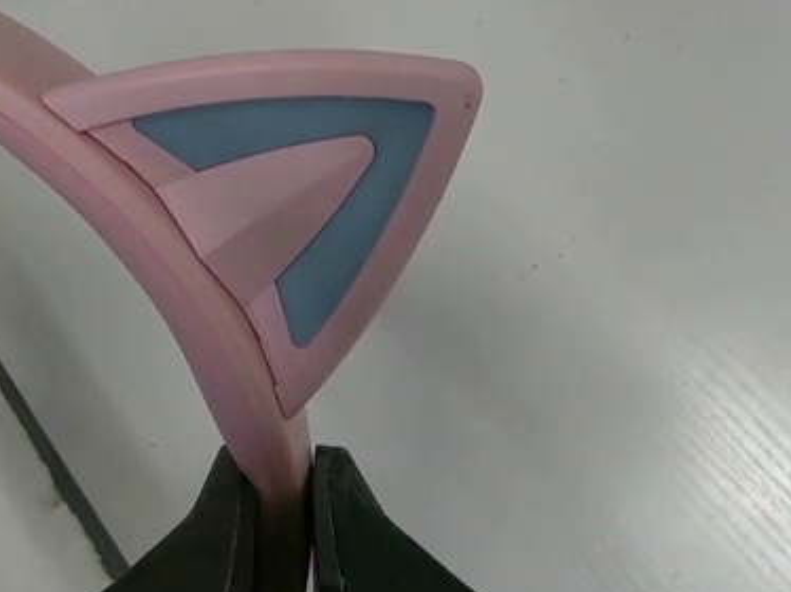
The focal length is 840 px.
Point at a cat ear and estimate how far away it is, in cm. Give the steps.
Pixel: (299, 163)
Endpoints: (188, 240), (424, 58)
Size in the image = sqrt((424 - 188)^2 + (240 - 58)^2) = 298 px
True size ≈ 3.7 cm
Depth = focal length * true size / size in the image = 840 * 3.7 / 298 = 10.4 cm
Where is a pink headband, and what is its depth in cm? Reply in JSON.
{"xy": [267, 189], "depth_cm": 10.6}
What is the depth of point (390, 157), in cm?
10.6
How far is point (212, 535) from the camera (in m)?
0.101
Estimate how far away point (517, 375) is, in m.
0.347
